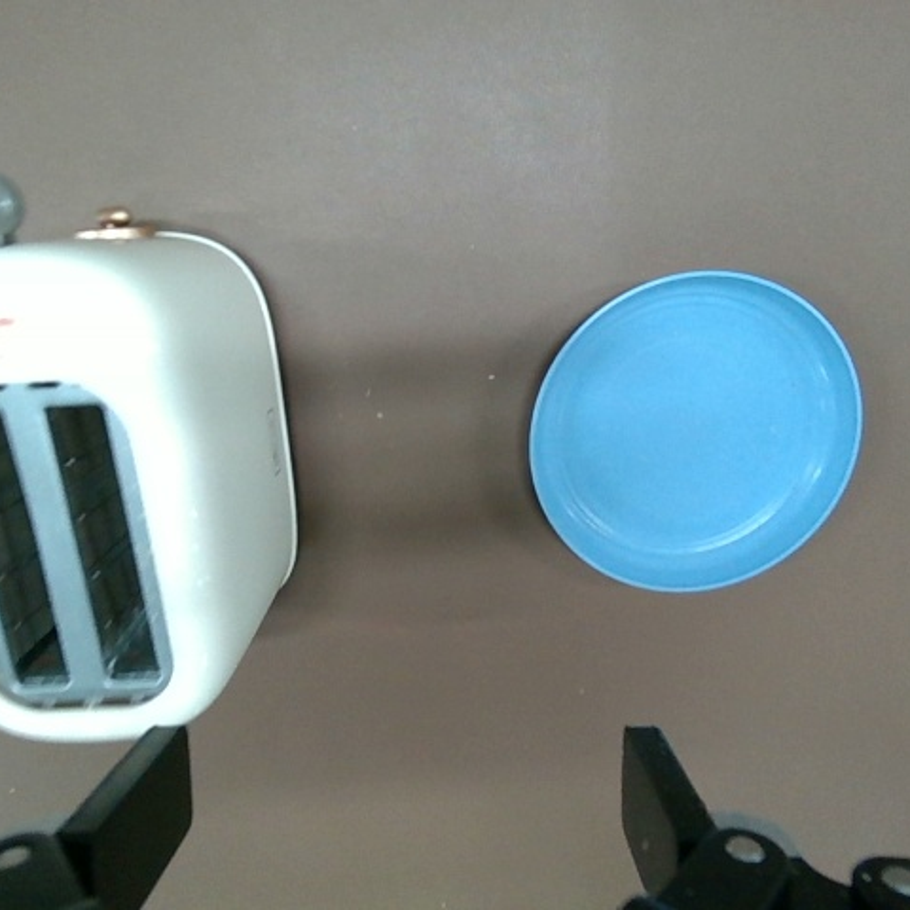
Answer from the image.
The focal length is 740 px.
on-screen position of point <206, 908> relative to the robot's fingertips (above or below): below
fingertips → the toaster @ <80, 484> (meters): 0.218
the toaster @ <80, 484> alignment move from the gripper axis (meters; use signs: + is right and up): [-0.150, 0.040]
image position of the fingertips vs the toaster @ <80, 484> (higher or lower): lower
